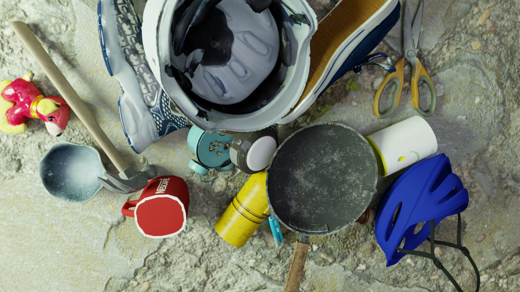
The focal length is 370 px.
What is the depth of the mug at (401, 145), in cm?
69.8
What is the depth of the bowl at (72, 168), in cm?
65.0
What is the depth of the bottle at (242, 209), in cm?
69.9
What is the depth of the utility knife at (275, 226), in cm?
70.2
